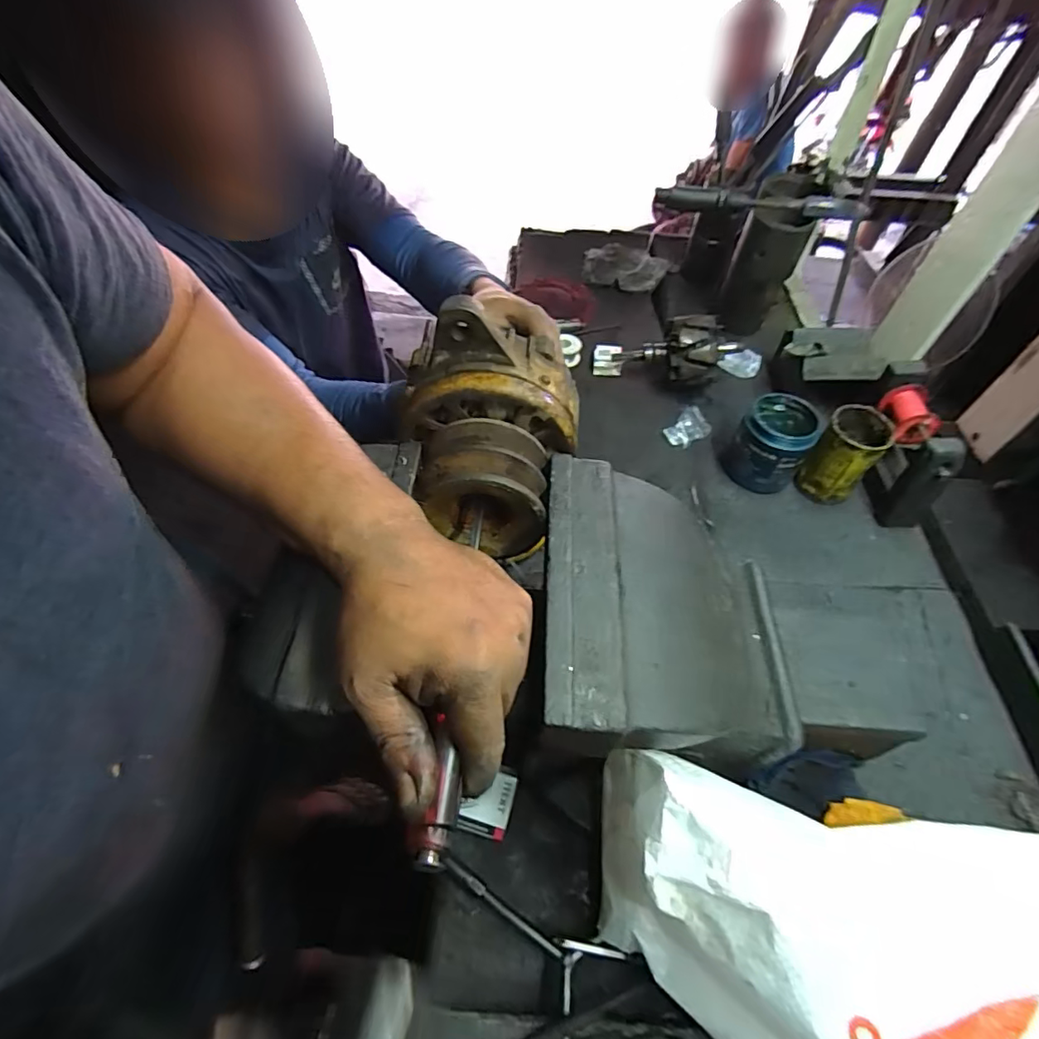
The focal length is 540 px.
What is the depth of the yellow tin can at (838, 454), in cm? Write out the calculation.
Edge pixels: (878, 410), (804, 495)
Actual size ≈ 15.0 cm
Size in the image = sqrt((878 - 804)^2 + (495 - 410)^2) = 113 px
Depth = focal length * actual size / size in the image = 540 * 15.0 / 113 = 71.7 cm
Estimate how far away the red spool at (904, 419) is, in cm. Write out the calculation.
Edge pixels: (894, 388), (924, 442)
Actual size ≈ 8.1 cm
Size in the image = sqrt((924 - 894)^2 + (442 - 388)^2) = 62 px
Depth = focal length * actual size / size in the image = 540 * 8.1 / 62 = 70.5 cm
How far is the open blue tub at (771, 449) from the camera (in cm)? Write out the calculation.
Edge pixels: (801, 398), (741, 487)
Actual size ≈ 14.6 cm
Size in the image = sqrt((801 - 741)^2 + (487 - 398)^2) = 107 px
Depth = focal length * actual size / size in the image = 540 * 14.6 / 107 = 73.7 cm
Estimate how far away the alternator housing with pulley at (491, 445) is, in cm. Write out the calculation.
Edge pixels: (476, 300), (478, 549)
Actual size ≈ 18.2 cm
Size in the image = sqrt((478 - 476)^2 + (549 - 300)^2) = 249 px
Depth = focal length * actual size / size in the image = 540 * 18.2 / 249 = 39.5 cm
